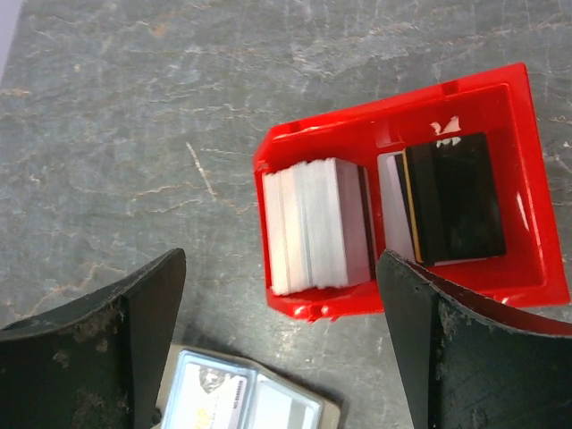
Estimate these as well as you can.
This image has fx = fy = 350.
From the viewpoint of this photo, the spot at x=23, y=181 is 45 cm away.
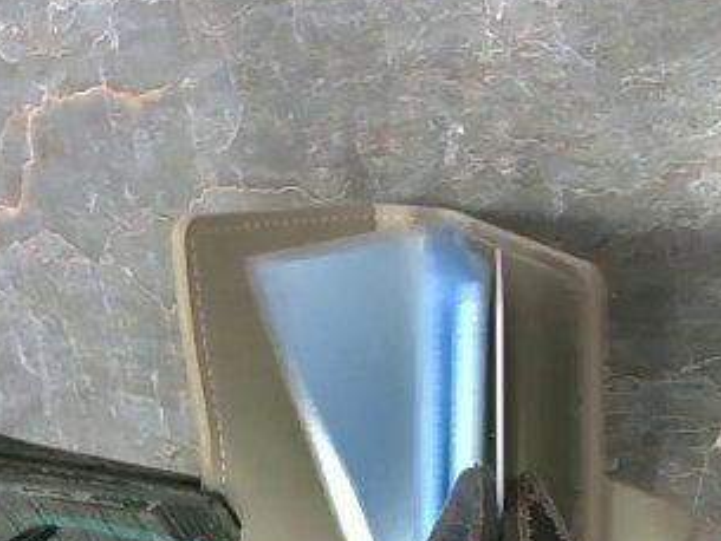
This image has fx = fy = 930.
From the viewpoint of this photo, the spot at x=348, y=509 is 20 cm away.
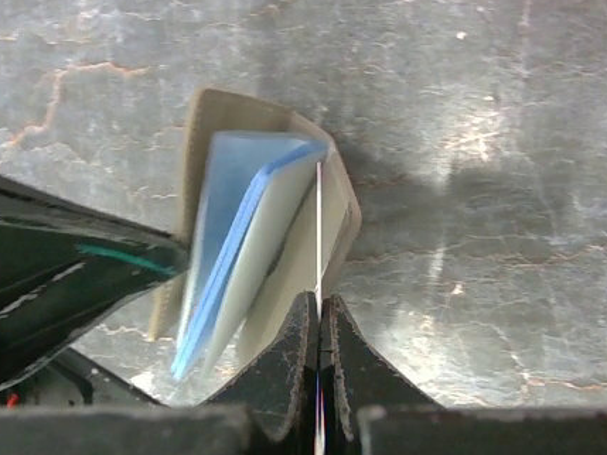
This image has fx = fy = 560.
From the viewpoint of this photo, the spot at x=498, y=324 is 21 cm away.
